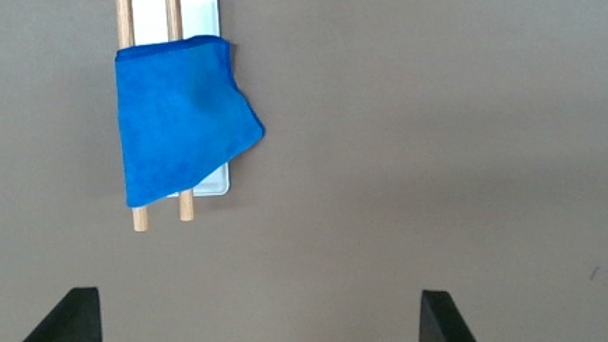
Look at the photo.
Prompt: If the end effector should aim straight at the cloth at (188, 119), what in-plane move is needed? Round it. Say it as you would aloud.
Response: ten centimetres left / three centimetres up

